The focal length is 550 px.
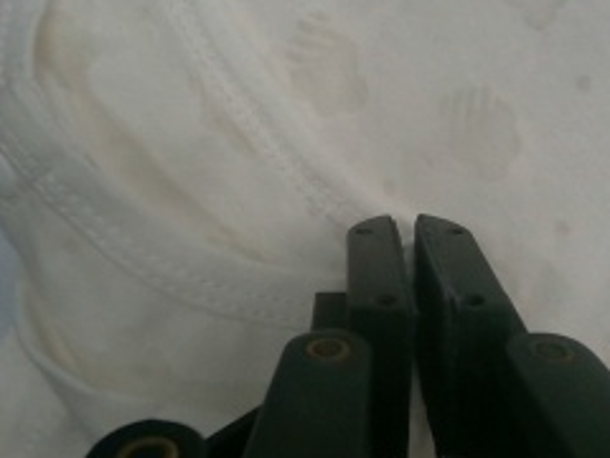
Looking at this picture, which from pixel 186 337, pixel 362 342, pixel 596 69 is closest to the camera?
pixel 362 342

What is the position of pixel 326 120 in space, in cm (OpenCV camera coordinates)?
(0.4, -1.9, 9.5)

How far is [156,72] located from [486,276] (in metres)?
0.06

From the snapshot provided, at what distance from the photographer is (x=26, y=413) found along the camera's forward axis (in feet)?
0.38

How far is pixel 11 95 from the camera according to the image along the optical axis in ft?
0.32

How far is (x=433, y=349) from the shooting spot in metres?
0.08

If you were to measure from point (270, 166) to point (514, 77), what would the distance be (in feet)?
0.19

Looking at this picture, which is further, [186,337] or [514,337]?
[186,337]

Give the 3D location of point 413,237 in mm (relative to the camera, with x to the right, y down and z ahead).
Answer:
(19, 2, 93)

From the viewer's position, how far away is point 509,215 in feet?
0.36

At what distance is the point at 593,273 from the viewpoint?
0.11m

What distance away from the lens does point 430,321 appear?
3.12 inches

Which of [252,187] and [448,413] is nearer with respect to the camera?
[448,413]

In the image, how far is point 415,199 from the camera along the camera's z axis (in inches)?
3.71

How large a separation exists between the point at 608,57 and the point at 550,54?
0.044 feet

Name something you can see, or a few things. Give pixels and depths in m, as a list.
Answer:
- garment (580,95): 0.114 m
- stitched hem (108,225): 0.094 m

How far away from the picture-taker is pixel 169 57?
0.10 metres
